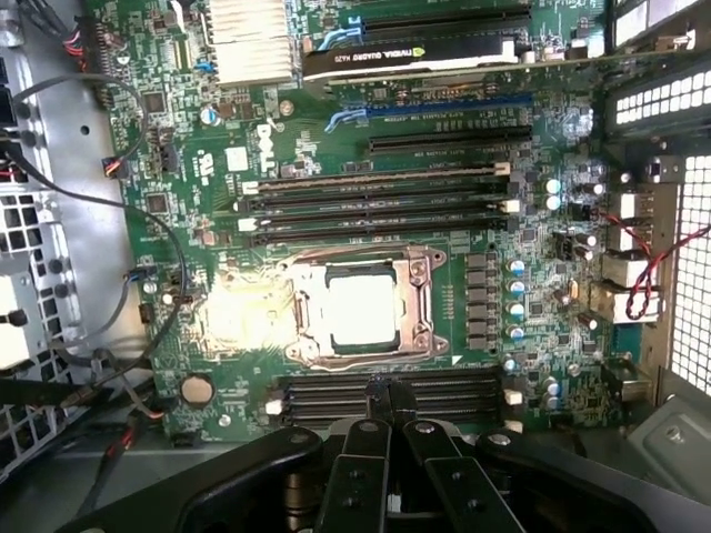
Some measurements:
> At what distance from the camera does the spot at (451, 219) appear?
Somewhere near 257 millimetres.
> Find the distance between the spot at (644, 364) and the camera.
About 252 millimetres from the camera.
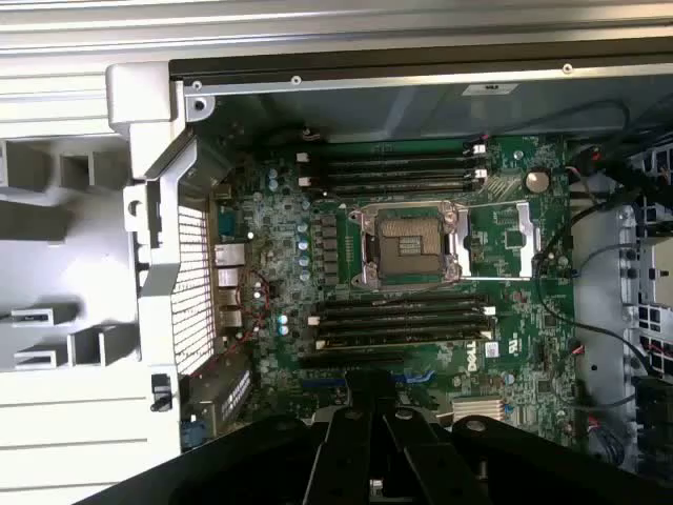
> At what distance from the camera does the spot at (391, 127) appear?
Somewhere near 324 millimetres.
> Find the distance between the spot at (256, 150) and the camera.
About 356 millimetres from the camera.
